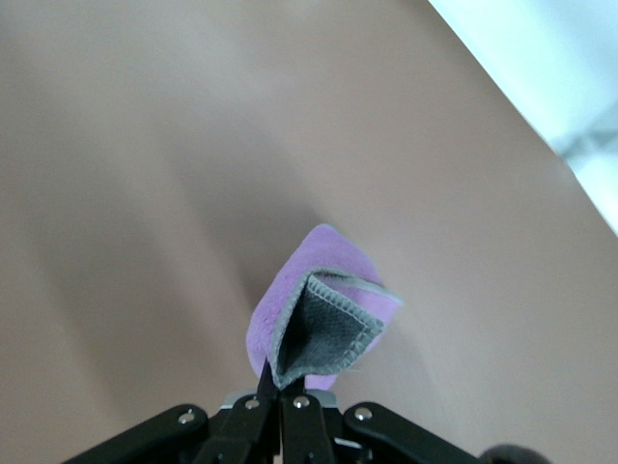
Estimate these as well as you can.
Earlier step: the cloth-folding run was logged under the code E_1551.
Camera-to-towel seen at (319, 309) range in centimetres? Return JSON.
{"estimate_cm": 14.7}

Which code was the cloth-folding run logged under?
The cloth-folding run was logged under the code E_1551.

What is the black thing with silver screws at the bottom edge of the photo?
A robot gripper

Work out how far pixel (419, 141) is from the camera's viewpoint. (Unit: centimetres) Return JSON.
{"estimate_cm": 39.7}

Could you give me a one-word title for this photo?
Towel

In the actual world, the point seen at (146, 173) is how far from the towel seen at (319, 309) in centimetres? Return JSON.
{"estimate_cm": 34.6}

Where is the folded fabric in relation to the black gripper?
At the tips of its fingers

